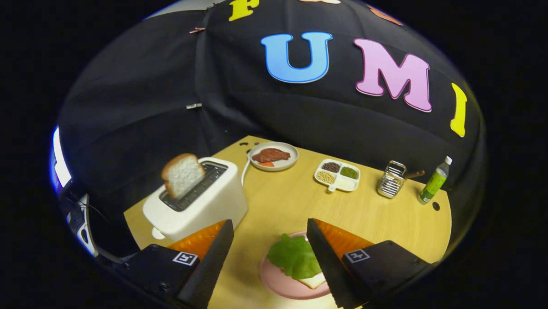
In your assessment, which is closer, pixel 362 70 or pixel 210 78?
pixel 362 70

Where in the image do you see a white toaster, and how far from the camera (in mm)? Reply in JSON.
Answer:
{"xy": [199, 203], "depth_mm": 209}

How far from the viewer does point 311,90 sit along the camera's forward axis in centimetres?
58.4

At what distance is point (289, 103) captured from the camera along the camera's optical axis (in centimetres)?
67.1

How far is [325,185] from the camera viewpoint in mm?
472

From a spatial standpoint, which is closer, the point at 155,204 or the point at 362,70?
the point at 155,204

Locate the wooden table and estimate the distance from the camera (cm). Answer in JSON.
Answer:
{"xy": [286, 198], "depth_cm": 42.4}

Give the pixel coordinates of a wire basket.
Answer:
(391, 179)

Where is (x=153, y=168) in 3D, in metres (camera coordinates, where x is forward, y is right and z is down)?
(0.653, -0.693, 0.080)

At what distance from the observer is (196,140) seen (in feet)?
2.950

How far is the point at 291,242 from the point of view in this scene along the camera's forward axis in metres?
0.253

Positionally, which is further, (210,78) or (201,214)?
(210,78)

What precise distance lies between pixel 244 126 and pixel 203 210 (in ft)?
2.437

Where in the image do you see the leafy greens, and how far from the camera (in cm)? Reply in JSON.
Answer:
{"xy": [293, 257], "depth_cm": 21.5}

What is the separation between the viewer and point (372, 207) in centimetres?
36.1

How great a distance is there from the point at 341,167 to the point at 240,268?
1.679ft

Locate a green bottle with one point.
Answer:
(435, 181)

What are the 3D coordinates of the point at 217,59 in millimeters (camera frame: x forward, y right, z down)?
(692, -338, -674)

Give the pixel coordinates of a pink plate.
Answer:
(279, 280)

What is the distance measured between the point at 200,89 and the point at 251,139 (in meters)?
0.518

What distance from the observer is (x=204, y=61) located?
70.6cm

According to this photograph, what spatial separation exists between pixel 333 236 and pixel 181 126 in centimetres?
95.6

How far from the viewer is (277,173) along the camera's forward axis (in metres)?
0.542
